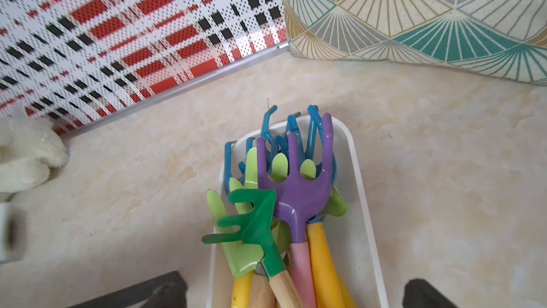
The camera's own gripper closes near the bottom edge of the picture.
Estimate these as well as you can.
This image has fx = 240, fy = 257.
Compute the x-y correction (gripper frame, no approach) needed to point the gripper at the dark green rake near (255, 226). Left: 35 mm / down: 59 mm
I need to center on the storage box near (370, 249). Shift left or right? Right
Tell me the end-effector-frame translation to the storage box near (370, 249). Right: 66 mm / down: 64 mm / forward: 90 mm
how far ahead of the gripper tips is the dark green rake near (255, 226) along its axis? 112 mm
